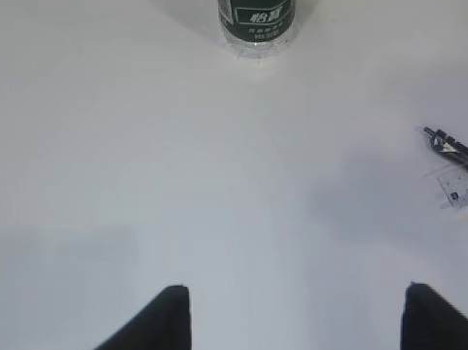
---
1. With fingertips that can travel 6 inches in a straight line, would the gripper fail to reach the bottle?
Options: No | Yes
Yes
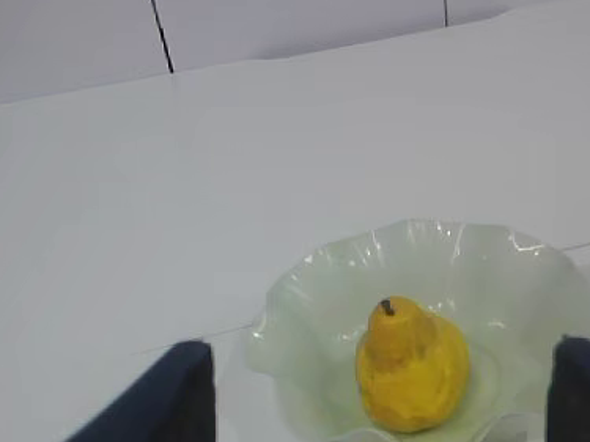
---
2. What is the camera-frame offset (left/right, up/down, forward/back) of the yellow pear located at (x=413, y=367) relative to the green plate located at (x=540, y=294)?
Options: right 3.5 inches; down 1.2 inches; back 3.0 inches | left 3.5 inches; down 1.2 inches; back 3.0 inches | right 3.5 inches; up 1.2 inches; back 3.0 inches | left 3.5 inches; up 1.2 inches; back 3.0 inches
left 3.5 inches; down 1.2 inches; back 3.0 inches
